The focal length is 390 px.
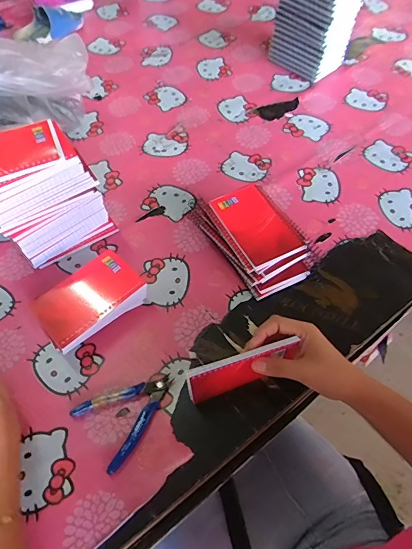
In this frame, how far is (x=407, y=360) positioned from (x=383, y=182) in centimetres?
103.8

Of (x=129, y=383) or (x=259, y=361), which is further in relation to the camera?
(x=129, y=383)

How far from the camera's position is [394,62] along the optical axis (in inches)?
36.28

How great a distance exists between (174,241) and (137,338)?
0.563 feet

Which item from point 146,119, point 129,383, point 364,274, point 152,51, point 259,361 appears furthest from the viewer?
point 152,51

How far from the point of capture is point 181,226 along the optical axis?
64.2cm

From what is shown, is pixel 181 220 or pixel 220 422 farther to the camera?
pixel 181 220

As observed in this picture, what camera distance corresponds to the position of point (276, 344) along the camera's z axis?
447 millimetres

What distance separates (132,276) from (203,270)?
0.11m

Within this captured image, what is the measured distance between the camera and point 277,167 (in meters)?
0.72

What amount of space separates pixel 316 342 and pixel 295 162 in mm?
401

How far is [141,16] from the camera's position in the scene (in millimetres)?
1038

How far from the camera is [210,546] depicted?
55.5cm

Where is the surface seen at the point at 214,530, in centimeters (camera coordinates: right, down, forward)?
(1.2, 37.0, 57.1)

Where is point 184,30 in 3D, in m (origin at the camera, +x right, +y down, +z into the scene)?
(-0.055, -0.617, 0.997)

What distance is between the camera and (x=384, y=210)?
0.67 m

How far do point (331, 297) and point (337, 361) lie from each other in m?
0.15

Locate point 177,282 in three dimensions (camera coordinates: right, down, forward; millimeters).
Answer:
(-43, 11, 587)

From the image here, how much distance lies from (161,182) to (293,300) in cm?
31.6

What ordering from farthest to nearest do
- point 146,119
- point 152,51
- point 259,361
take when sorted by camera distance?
point 152,51 > point 146,119 > point 259,361

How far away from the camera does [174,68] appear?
895 mm

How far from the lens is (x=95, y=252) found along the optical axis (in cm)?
61.5
